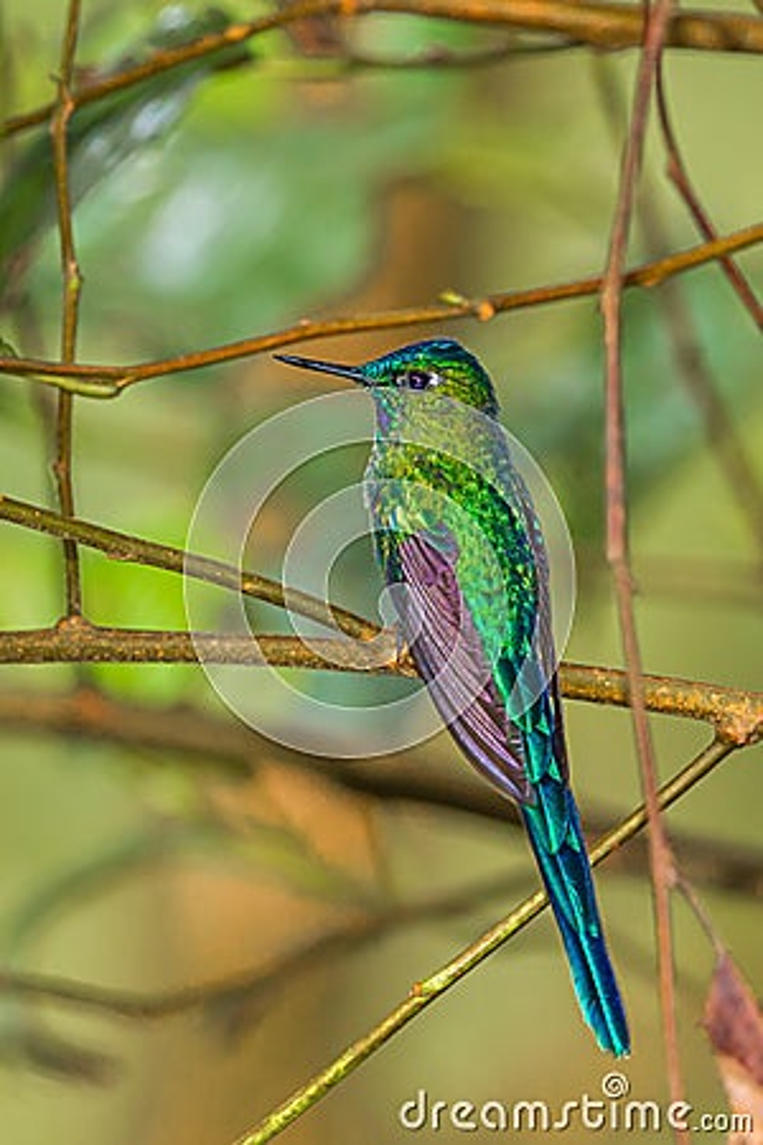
The distance between the lens and the hummingbird near (481, 619) is 0.562 m.
The distance between the lens and the surface at (507, 576) is 0.572 m.
The distance between the lens and the surface at (759, 728) is 0.547 m.
The distance between the lens and the surface at (469, 721) is 0.550 m.
The distance between the lens and the surface at (456, 619) is 0.567 m.
The direct distance between the hummingbird near (481, 619) and the surface at (507, 576) works out to 0.014 m.
As the crow flies, the surface at (456, 619) to the surface at (469, 721) is 0.024 m.
